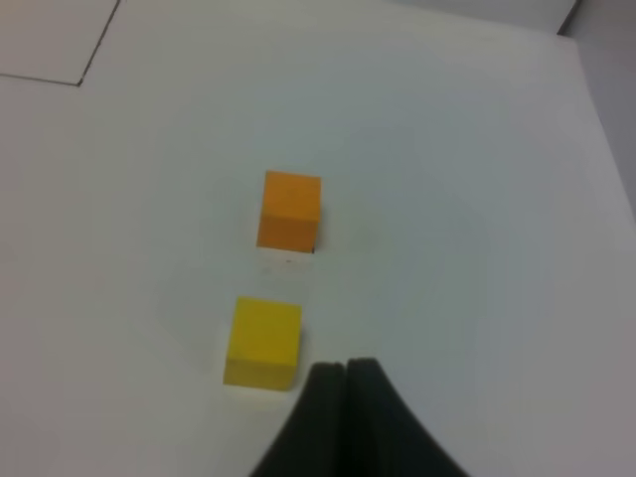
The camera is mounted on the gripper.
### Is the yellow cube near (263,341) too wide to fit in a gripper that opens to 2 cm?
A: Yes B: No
A: Yes

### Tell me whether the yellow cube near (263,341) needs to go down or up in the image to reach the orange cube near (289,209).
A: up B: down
A: up

